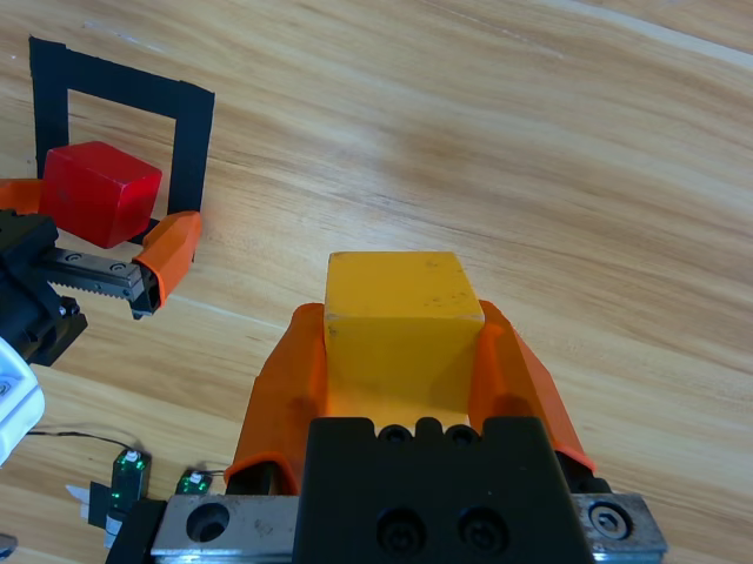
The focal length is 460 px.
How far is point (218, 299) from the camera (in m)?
0.299
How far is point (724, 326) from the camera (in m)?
0.275
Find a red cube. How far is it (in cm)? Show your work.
Pixel: (100, 190)
Edge pixels: (78, 235), (115, 149)
Span in the image = sqrt((115 - 78)^2 + (235 - 149)^2) = 94 px
Physical span: about 5.2 cm
Distance = focal length * physical span / span in the image = 460 * 5.2 / 94 = 25.4 cm
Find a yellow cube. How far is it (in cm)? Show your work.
Pixel: (404, 316)
Edge pixels: (326, 339), (475, 339)
Span in the image = 475 - 326 = 149 px
Physical span: about 4.0 cm
Distance = focal length * physical span / span in the image = 460 * 4.0 / 149 = 12.3 cm
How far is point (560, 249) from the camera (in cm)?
26.4
